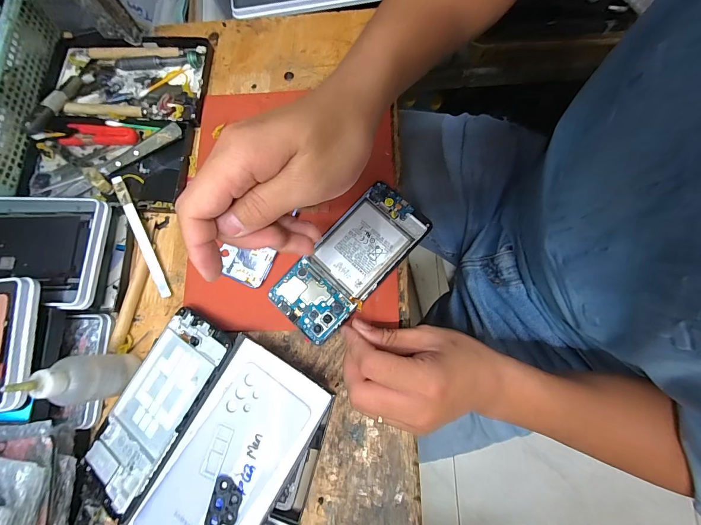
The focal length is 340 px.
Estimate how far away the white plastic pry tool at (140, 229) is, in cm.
32.8
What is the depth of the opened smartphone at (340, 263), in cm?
31.2
